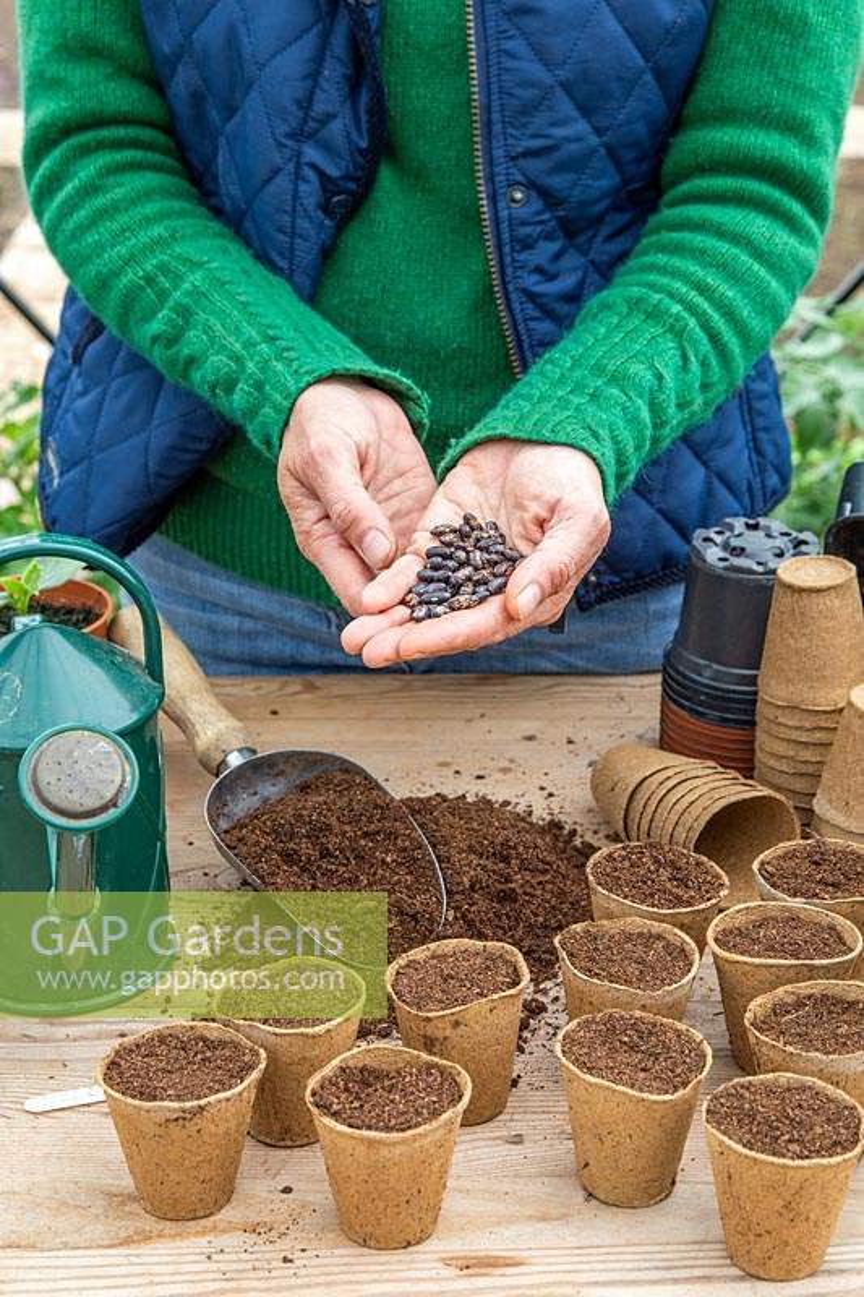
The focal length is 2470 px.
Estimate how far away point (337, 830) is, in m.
1.267
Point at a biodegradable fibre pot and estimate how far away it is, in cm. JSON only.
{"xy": [389, 1160], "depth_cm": 105.1}
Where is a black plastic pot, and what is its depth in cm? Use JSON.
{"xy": [731, 594], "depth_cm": 132.1}
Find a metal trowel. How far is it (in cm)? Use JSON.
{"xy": [240, 753], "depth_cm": 131.7}
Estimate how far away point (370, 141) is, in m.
1.371
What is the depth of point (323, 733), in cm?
144.2
